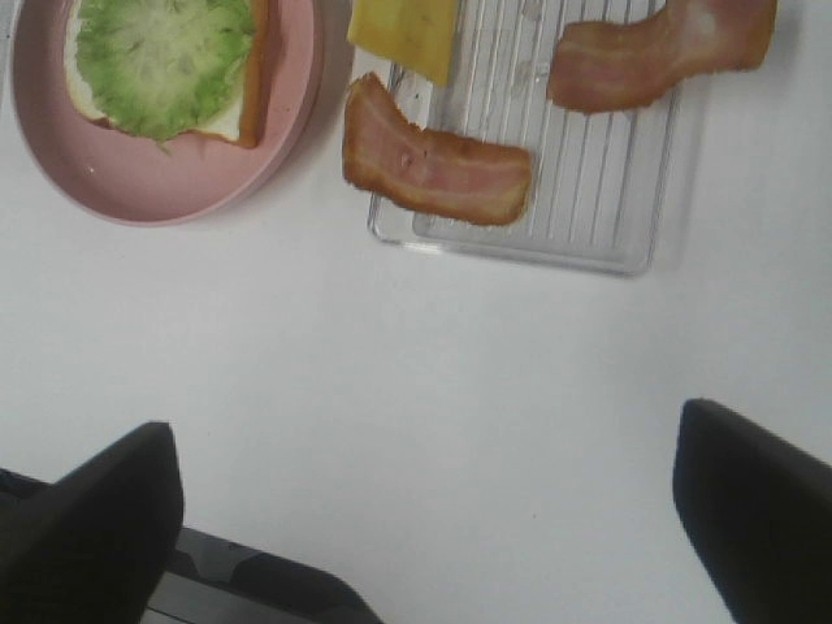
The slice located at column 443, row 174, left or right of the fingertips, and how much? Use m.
right: 0.019 meters
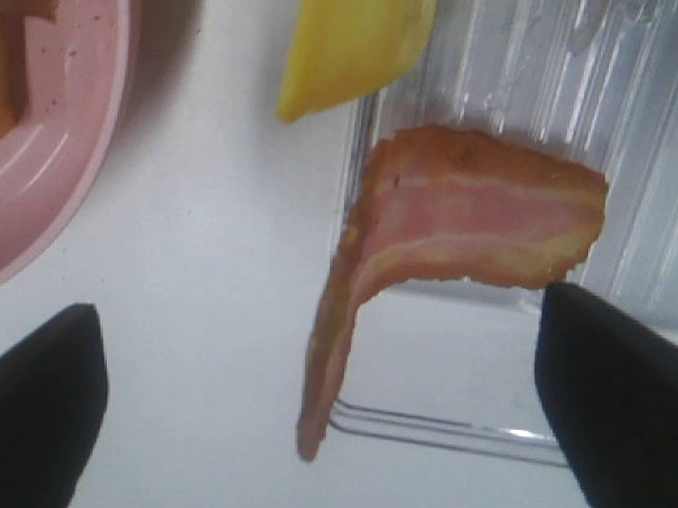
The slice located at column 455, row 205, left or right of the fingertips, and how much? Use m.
right: 0.041 meters
